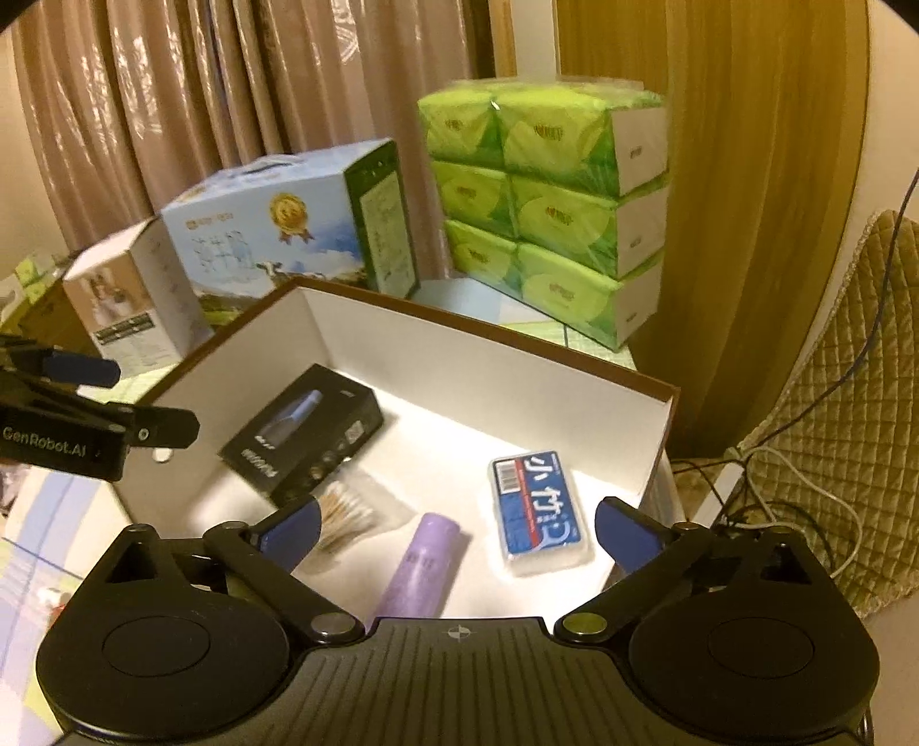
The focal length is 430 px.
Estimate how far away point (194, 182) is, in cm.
114.0
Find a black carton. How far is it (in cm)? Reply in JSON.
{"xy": [323, 415], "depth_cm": 34.0}
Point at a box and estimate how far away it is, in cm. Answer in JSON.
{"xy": [269, 221], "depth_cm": 38.3}
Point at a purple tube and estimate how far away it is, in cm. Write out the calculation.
Location: (413, 594)
Edge pixels: (400, 562), (447, 582)
Apparent size = sqrt((447 - 400)^2 + (582 - 562)^2) = 51 px
Actual size: about 3.3 cm
Depth = focal length * actual size / apparent size = 430 * 3.3 / 51 = 27.8 cm
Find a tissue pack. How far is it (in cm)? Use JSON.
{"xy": [604, 234], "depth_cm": 33.9}
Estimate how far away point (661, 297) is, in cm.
56.7
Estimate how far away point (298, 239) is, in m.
0.39
